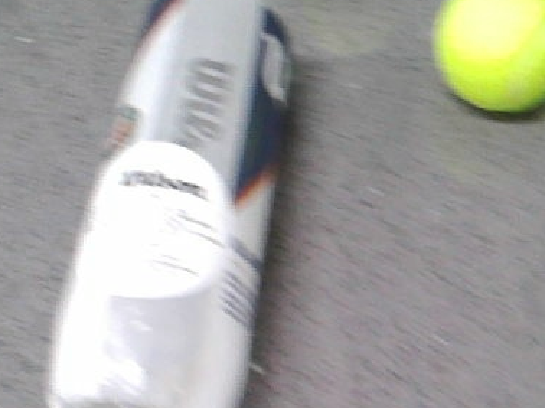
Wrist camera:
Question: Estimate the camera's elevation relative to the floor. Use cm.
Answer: 29.5

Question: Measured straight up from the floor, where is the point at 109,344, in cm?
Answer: 6.6

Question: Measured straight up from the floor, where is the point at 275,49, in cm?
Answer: 5.1

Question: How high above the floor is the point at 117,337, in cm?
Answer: 6.6

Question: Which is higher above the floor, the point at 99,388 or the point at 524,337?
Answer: point at 99,388

